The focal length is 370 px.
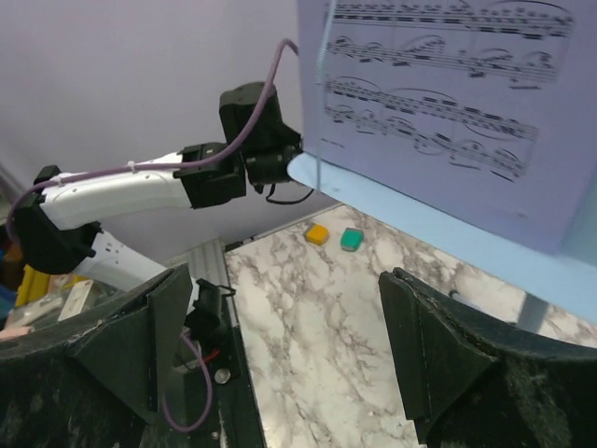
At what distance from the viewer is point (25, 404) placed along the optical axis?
0.061 m

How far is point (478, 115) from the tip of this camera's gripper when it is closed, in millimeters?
135

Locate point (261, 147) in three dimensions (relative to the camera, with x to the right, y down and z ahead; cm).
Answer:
(-4.7, -9.5, 43.7)

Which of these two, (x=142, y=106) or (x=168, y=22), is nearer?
(x=168, y=22)

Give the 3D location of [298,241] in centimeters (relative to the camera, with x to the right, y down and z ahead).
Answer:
(-0.8, 3.5, 89.1)

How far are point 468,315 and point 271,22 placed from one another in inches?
27.94

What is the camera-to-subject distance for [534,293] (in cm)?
17.8

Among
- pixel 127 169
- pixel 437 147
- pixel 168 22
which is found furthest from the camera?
pixel 168 22

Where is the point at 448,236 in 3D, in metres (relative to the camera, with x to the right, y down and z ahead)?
(0.089, 0.006, 0.221)

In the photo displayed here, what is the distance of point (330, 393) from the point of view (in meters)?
0.623

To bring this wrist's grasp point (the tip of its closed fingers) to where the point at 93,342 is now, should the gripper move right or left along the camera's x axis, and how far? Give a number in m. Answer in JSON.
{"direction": "left", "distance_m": 0.039}

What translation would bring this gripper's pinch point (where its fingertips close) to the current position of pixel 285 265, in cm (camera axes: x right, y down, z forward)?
(-3.0, 7.0, 69.8)

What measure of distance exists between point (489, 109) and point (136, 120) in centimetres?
67.8

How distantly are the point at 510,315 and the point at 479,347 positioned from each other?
2.244ft

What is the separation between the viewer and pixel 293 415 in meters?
0.612

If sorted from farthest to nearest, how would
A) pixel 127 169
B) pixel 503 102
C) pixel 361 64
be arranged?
pixel 127 169 → pixel 361 64 → pixel 503 102

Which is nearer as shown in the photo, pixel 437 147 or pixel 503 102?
pixel 503 102

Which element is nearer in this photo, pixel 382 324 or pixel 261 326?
pixel 382 324

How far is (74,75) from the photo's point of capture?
623 mm

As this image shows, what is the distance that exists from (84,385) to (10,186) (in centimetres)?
82.9

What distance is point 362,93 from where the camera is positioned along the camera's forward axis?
0.824ft

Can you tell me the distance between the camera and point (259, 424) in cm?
61.4

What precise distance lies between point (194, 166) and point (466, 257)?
34.2 centimetres

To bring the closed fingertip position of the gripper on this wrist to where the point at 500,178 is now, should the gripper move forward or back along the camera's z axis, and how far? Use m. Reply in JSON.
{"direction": "forward", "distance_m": 0.048}

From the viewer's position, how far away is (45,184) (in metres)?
0.462

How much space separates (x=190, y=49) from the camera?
25.66 inches

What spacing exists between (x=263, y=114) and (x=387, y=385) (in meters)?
0.479
